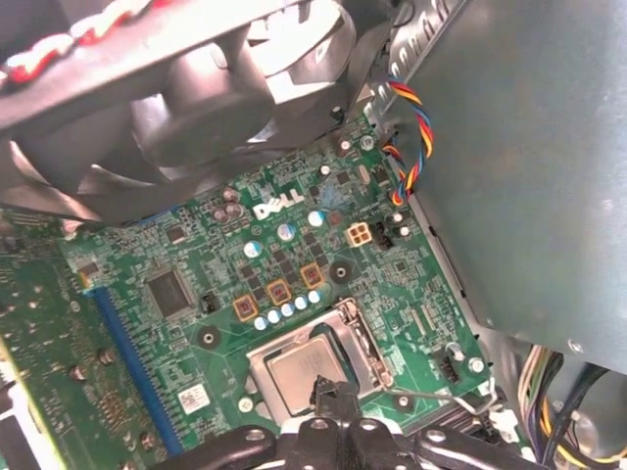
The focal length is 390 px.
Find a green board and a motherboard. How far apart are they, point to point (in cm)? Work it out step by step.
Green board: pixel (399, 288), depth ~ 20.8 cm
Motherboard: pixel (199, 317), depth ~ 19.8 cm
Difference across the image ~ 10.5 cm
Depth difference = 20.8 - 19.8 = 1.0 cm
Distance = sqrt(difference across the image**2 + depth difference**2) = sqrt(10.5**2 + 1.0**2) = 10.5 cm
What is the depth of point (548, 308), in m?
0.150
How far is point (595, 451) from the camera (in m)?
0.222
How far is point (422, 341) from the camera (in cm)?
20.8
